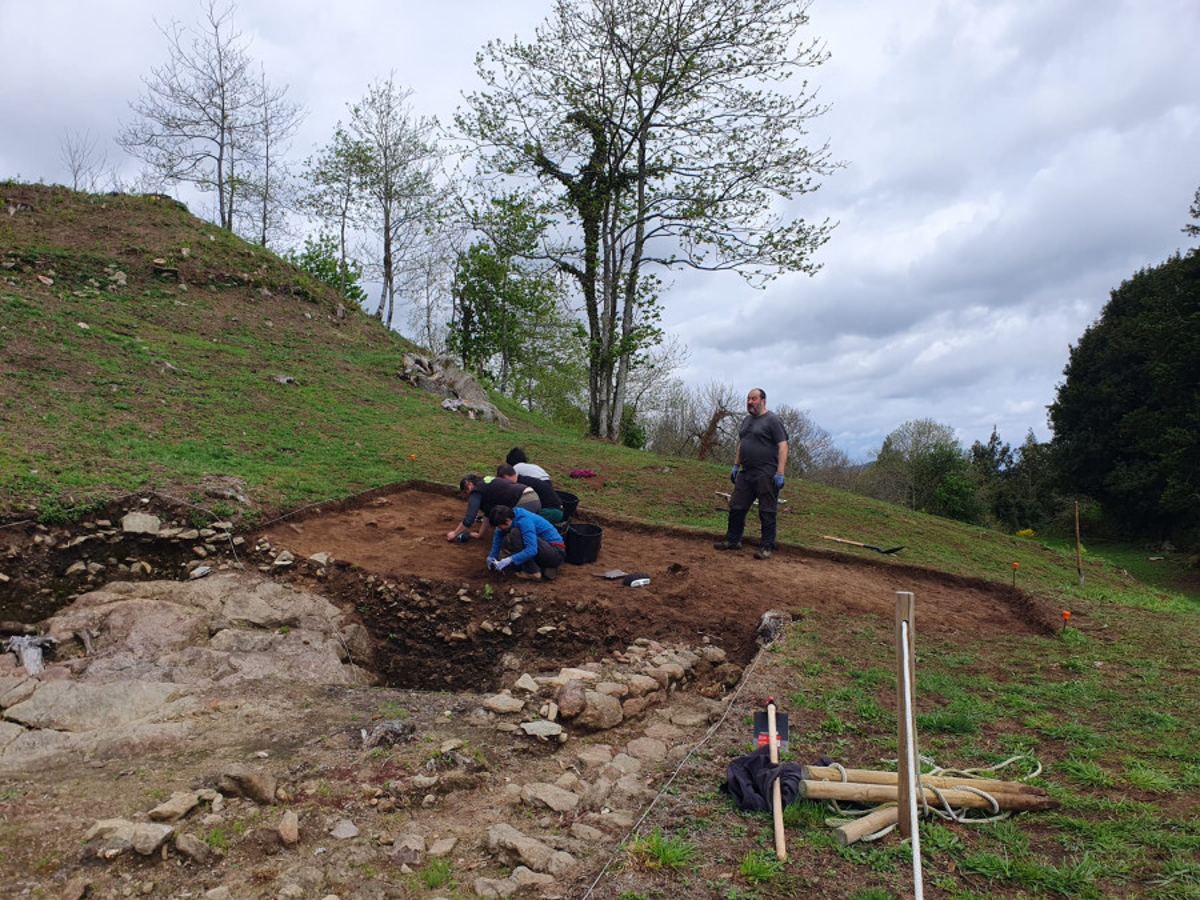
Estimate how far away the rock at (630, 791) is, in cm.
371.9
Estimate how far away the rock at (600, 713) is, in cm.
465.6
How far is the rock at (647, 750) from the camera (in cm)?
430.1
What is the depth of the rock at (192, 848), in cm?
300.4
